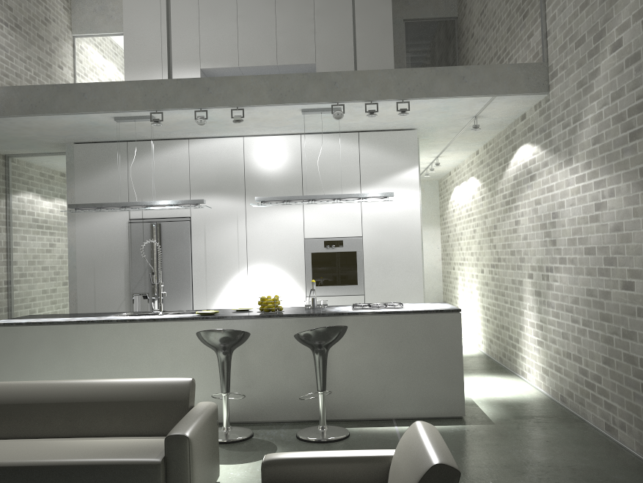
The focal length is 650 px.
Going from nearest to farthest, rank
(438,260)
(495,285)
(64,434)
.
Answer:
(64,434) → (495,285) → (438,260)

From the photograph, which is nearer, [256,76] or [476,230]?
[256,76]

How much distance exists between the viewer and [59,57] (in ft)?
34.2

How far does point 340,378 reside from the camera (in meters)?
5.89

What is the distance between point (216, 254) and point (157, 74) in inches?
149

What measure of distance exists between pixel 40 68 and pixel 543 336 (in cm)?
804

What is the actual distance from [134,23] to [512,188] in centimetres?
636

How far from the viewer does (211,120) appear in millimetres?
6969

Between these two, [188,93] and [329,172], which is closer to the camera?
[188,93]

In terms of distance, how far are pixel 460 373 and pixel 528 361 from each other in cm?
186

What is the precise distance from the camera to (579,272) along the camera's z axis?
567 centimetres

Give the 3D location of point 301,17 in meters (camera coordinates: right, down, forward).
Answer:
(-0.31, -3.47, 10.05)

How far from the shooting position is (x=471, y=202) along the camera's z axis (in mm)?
10232

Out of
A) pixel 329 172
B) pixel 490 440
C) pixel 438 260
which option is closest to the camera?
pixel 490 440

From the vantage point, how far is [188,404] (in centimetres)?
423

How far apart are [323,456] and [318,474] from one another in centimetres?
8

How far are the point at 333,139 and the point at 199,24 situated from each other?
12.2 feet

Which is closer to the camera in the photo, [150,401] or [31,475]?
[31,475]

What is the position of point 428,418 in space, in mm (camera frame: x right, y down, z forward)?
(965, 1591, 5885)

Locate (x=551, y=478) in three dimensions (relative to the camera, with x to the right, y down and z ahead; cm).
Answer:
(149, 154, 424)

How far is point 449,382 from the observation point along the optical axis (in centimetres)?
586

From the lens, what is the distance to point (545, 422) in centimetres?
564

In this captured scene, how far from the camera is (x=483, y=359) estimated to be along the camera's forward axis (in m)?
9.07
